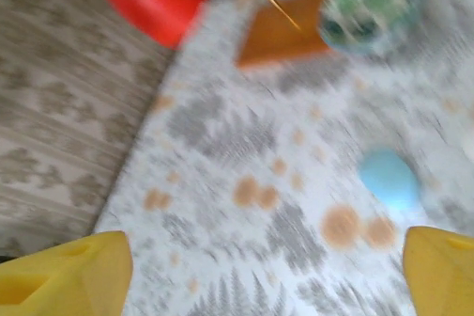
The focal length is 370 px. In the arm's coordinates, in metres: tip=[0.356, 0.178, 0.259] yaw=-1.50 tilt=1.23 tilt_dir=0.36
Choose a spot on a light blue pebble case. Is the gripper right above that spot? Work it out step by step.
Light blue pebble case: pixel (390, 178)
Going straight down, the gripper lands: below the image
Gap right in the image ≈ -0.036 m
Gap up in the image ≈ 0.123 m
Image right, in the arm's axes = (cos(yaw), sin(yaw)) = (cos(-1.50), sin(-1.50)) = (0.071, -0.997)
Image up, in the arm's axes = (-sin(yaw), cos(yaw)) = (0.997, 0.071)
Move = gap right × image right + gap up × image up = -0.036 × (0.071, -0.997) + 0.123 × (0.997, 0.071) = (0.120, 0.045) m
Goal = tip + move = (0.356, 0.178) + (0.120, 0.045) = (0.476, 0.223) m
Length of the move = √(0.120² + 0.045²) = 0.128 m
Lined up (within 0.02 m)? 0.128 ≥ 0.02, so no
